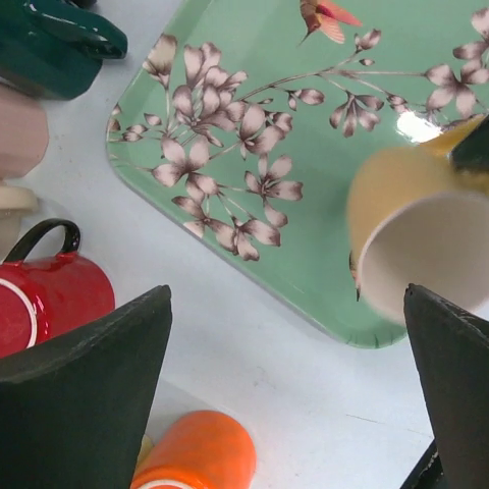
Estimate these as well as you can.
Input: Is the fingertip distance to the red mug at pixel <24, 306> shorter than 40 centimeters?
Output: Yes
